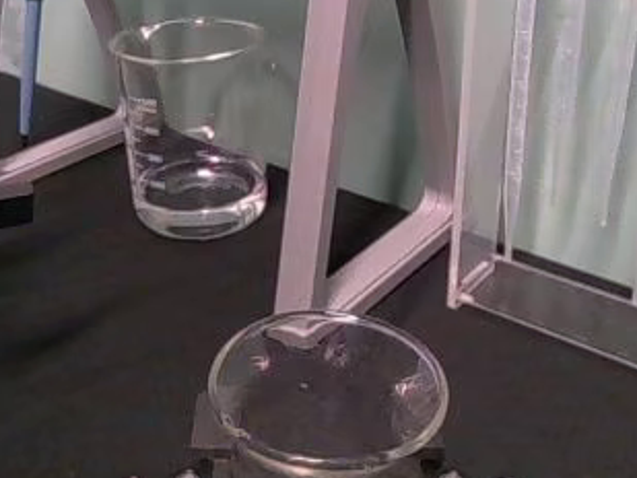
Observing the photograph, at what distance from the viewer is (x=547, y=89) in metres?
0.427

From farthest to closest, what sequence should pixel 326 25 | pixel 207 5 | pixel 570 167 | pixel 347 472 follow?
pixel 207 5, pixel 570 167, pixel 326 25, pixel 347 472

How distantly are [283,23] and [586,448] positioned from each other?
0.323 metres

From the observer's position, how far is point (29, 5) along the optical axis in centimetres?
45.3

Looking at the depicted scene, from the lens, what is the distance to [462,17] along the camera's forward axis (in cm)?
44.4

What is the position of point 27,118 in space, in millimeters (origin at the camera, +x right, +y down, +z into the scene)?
(-177, -73, 481)

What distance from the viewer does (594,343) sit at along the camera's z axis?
0.403m

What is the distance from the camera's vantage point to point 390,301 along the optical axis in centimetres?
43.8

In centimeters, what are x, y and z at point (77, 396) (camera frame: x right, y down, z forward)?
(-11.1, 7.2, 37.6)

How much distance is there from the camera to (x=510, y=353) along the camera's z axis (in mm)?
402

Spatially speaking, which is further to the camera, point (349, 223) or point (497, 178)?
point (349, 223)

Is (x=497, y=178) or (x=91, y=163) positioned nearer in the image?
(x=497, y=178)

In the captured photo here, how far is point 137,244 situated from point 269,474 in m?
0.365

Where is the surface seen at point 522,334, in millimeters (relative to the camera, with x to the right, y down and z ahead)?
(100, 46, 412)

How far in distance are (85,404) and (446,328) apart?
0.179 metres

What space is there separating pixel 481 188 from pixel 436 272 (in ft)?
0.220

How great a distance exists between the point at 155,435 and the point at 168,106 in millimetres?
188

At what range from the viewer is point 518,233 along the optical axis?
0.483 m

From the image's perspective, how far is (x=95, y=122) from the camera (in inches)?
26.33

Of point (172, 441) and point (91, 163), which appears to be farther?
point (91, 163)

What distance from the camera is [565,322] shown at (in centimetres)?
41.7

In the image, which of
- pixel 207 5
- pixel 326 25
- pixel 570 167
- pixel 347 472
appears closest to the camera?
pixel 347 472

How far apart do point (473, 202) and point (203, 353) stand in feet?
0.504
